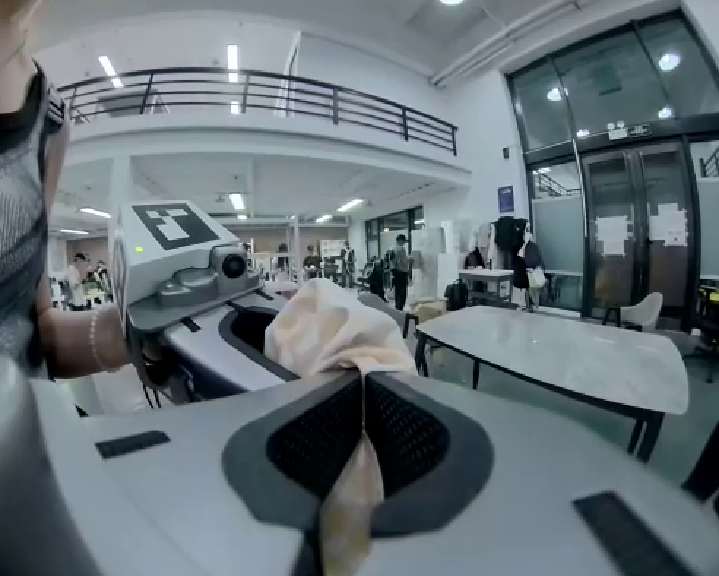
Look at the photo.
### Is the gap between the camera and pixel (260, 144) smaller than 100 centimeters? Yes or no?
no

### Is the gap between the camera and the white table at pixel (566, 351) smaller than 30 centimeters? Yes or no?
no

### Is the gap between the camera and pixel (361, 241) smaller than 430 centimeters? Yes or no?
no

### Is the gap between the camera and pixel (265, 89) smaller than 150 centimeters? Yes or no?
no

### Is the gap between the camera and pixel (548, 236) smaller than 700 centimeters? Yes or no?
yes

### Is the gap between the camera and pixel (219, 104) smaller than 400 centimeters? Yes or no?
yes

